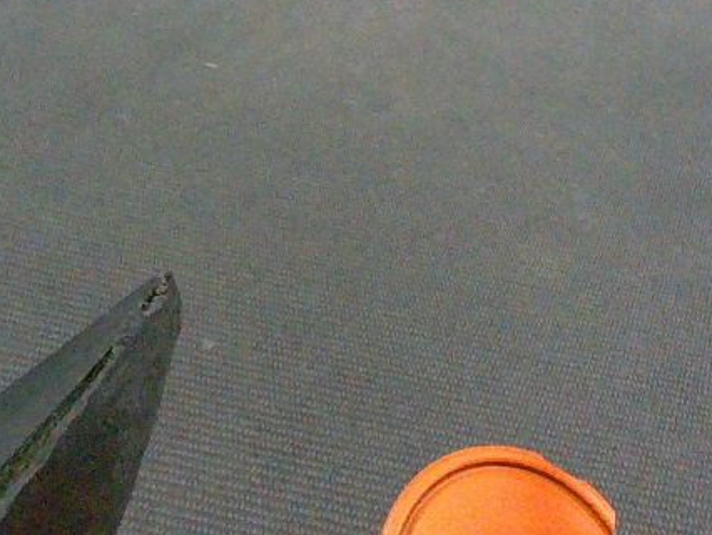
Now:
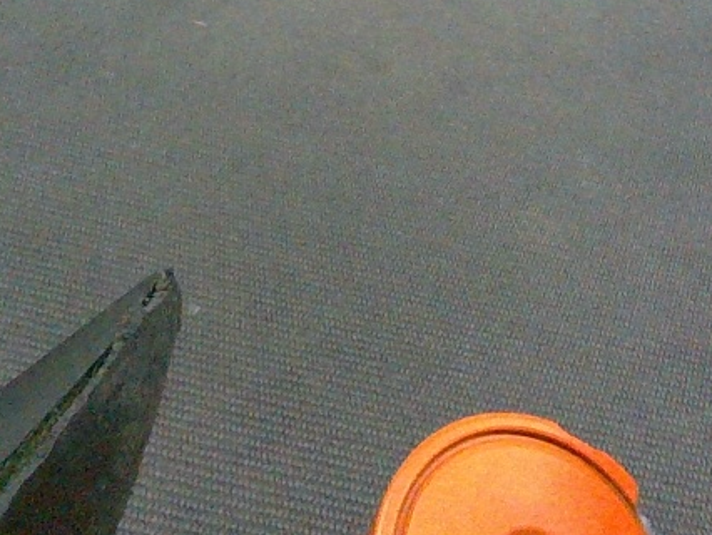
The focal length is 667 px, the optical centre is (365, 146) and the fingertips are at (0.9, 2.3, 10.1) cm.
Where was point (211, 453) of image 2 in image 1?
[226, 482]
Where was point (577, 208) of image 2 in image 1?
[574, 241]
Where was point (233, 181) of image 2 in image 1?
[244, 220]
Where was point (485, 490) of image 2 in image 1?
[479, 519]
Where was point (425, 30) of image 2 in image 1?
[426, 69]
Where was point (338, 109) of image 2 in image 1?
[343, 148]
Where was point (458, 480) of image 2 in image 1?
[453, 509]
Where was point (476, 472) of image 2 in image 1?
[471, 501]
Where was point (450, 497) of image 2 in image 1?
[445, 525]
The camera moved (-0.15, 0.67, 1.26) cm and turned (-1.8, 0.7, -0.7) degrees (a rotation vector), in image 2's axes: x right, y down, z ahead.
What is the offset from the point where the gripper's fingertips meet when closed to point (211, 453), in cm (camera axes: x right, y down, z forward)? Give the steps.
Same point in image 1: (226, 482)
Lens distortion: small
Corrected for the turn = (226, 482) rotated by (1.8, -0.7, 0.7) degrees = (216, 455)
Disparity in x = 216 - 211 = 5 px, too small to triangulate
Depth by eye ≈ 16.8 cm
Right of the camera = (x - centre x) × depth / focal length = (211 - 365) × 16.8 / 667 = -3.9 cm
Down from the camera = (y - centre y) × depth / focal length = (453 - 146) × 16.8 / 667 = 7.7 cm
From the fingertips = (right, down, depth) - fingertips = (-3.9, 7.7, 16.8) - (0.9, 2.3, 10.1) = (-4.8, 5.4, 6.7) cm
Is that point where the fingertips would close? no
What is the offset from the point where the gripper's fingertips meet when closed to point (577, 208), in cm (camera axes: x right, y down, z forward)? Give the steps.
Same point in image 1: (574, 241)
Lens distortion: small
Corrected for the turn = (574, 241) rotated by (1.8, -0.7, 0.7) degrees = (563, 222)
Disparity in x = 563 - 577 = -14 px
Pixels from centre = 563 - 365 = 198 px
Depth = (focal length × move right - pixels from centre × move ahead) / disparity = (667 × (-0.15) - 198 × 1.26) / (-14) = (-100.05 - 249.48) / (-14) = -349.53 / (-14) = 25.0 cm
Right of the camera = (x - centre x) × depth / focal length = (577 - 365) × 25.0 / 667 = 7.9 cm
Down from the camera = (y - centre y) × depth / focal length = (208 - 146) × 25.0 / 667 = 2.3 cm
From the fingertips = (right, down, depth) - fingertips = (7.9, 2.3, 25.0) - (0.9, 2.3, 10.1) = (7.0, 0.0, 14.9) cm
Is that point where the fingertips would close? no
